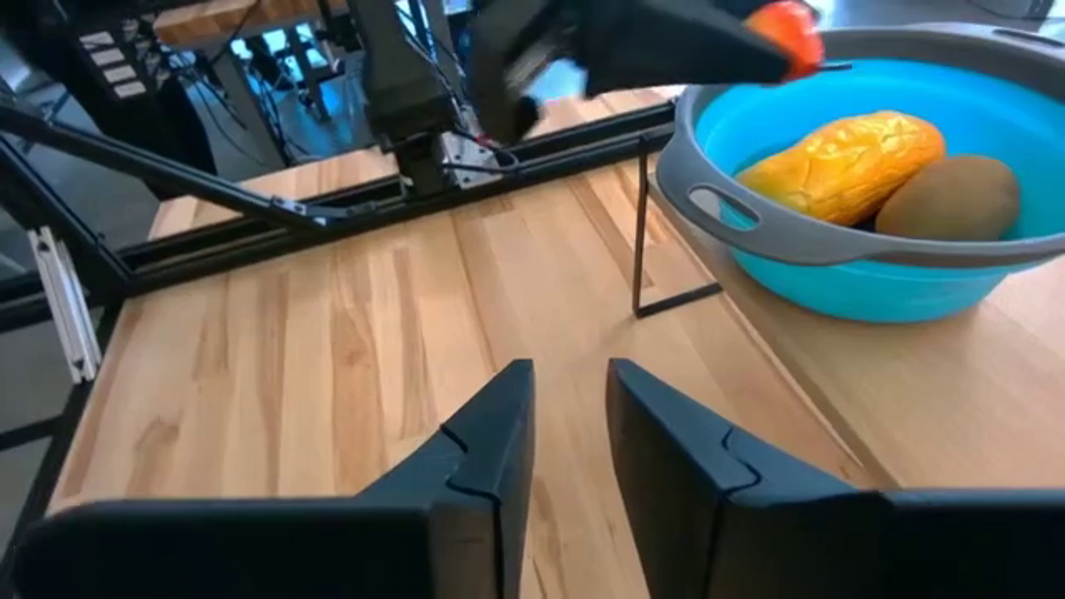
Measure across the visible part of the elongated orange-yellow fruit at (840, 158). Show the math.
Physical span ≈ 5.4 cm
Endpoints: (823, 127), (871, 215)
Apparent span = √((871 − 823)² + (215 − 127)²) = 100 px
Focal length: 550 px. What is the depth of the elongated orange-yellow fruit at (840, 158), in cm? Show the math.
Distance = focal length × physical span / apparent span = 550 × 5.4 / 100 = 29.7 cm
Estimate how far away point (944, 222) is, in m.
0.253
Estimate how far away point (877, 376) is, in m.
0.250
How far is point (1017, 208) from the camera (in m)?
0.262
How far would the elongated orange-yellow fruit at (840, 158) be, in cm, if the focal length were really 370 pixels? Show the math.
Distance = focal length × physical span / apparent span = 370 × 5.4 / 100 = 20.0 cm
